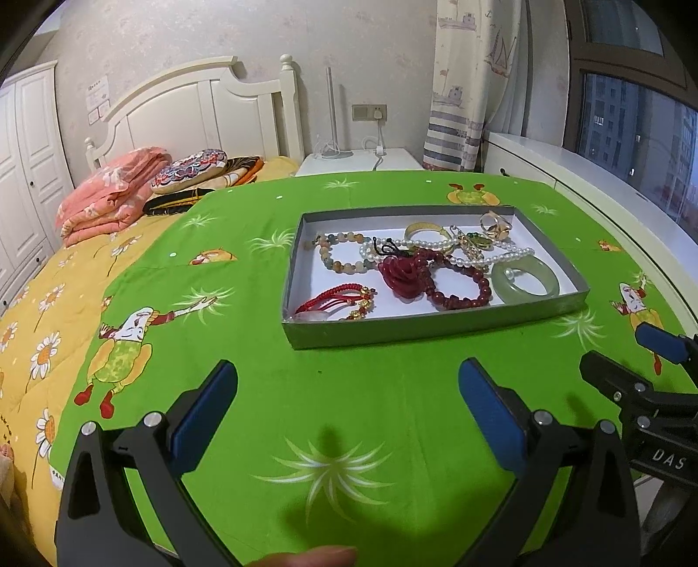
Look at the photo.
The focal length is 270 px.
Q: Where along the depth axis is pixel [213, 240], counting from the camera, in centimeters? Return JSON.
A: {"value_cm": 34.5}
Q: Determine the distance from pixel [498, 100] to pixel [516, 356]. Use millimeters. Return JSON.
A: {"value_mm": 913}
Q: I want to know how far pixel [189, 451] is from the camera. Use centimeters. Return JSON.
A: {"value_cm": 6.4}
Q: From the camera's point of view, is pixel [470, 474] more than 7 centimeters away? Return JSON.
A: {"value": true}
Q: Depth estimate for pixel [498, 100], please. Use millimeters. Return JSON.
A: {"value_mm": 644}
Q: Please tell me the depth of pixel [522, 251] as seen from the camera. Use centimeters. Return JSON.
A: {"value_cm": 23.9}
